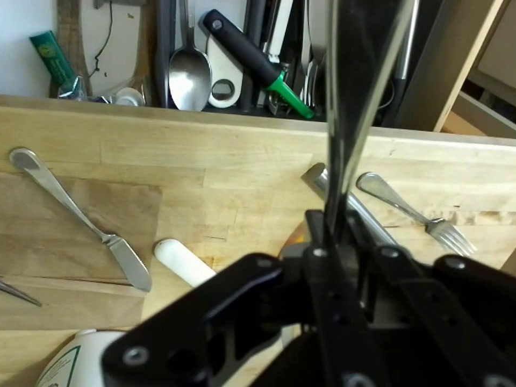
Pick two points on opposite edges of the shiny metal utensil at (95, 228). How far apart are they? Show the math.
Physical span ≈ 18.2 cm
Opposite edges: (16, 148), (151, 285)
Apparent span = √((151 - 16)² + (285 - 148)²) = 192 px
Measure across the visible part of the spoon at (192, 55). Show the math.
Physical span ≈ 3.9 cm
Opposite edges: (172, 55), (206, 55)
Apparent span = 206 - 172 = 34 px
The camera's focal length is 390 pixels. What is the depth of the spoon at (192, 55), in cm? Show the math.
Depth = focal length × physical span / apparent span = 390 × 3.9 / 34 = 44.7 cm
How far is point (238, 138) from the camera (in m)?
0.356
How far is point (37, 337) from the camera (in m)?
0.451
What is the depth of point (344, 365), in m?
0.073
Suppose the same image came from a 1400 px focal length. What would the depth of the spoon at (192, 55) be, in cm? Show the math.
Depth = focal length × physical span / apparent span = 1400 × 3.9 / 34 = 160.6 cm
